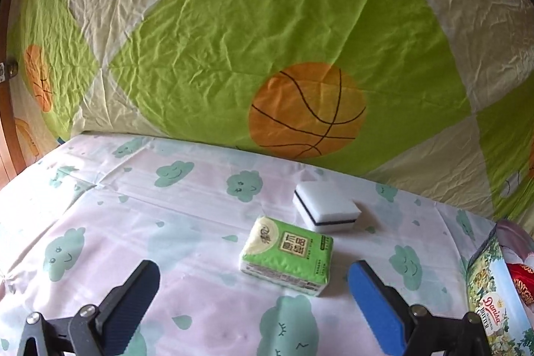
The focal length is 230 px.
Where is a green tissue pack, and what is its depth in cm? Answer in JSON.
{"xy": [287, 260], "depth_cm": 16.1}
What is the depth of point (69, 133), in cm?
36.5
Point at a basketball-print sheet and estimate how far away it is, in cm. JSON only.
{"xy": [259, 55], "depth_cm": 22.6}
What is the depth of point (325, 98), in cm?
24.6
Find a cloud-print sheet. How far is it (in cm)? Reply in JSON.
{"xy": [110, 241], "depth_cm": 18.1}
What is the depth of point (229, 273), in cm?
17.6
